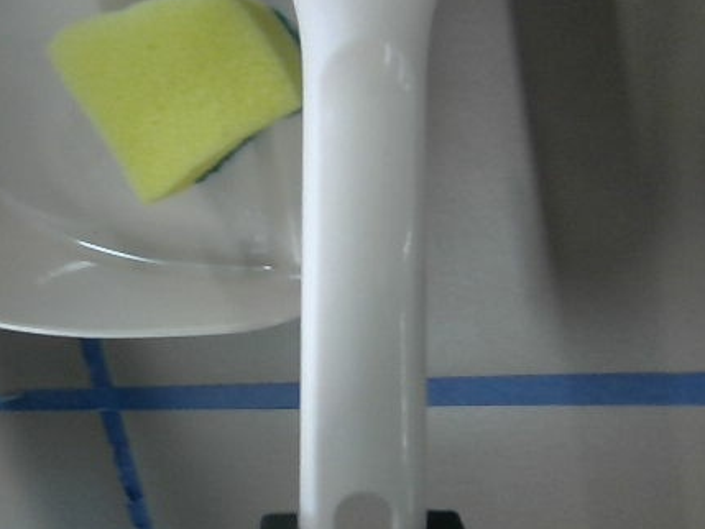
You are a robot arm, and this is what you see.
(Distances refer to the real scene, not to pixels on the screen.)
The spot at pixel [546, 339] lies at a distance from the spot at pixel [229, 396] of about 11 cm.
The estimated depth of the spot at pixel [469, 513] from the camera is 25 cm.
From where the picture was taken, the spot at pixel [446, 419] is about 24 cm away.
Relative to the camera, the spot at pixel [459, 5] sits at a depth of 21 cm.
distance from the spot at pixel [229, 50] to the spot at pixel [265, 58] is roughly 1 cm
The estimated depth of the spot at pixel [229, 50] from the camera is 19 cm.
Out of the spot at pixel [265, 58] and the spot at pixel [229, 396], closest to the camera is the spot at pixel [265, 58].
Measured from the camera, the spot at pixel [546, 339] is 22 cm away.
